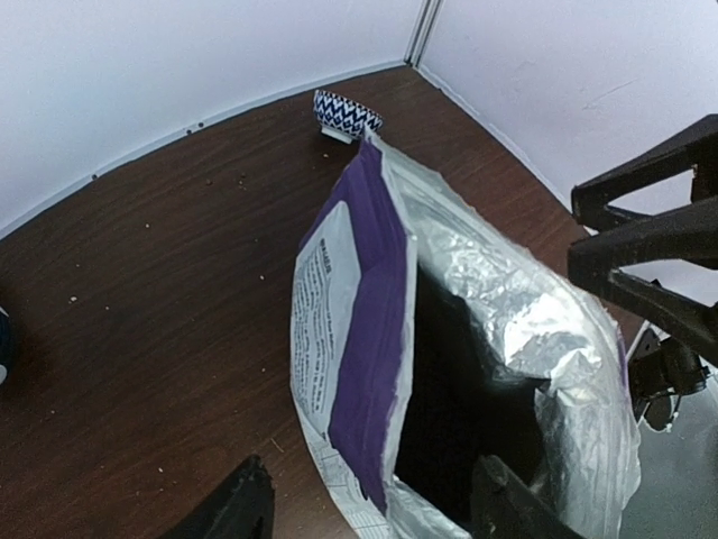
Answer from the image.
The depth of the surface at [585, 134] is 573 mm.
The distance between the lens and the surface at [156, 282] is 412 mm.
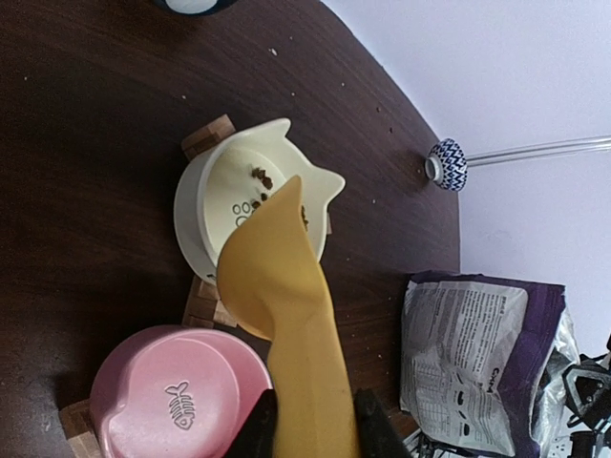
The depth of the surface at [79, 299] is 167 mm.
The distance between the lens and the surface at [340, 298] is 384 mm.
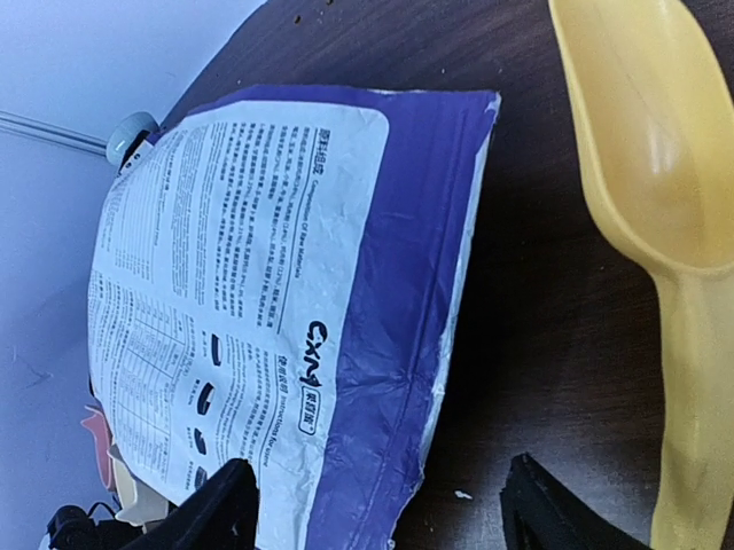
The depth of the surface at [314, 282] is 156 mm.
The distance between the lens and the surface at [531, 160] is 158 mm.
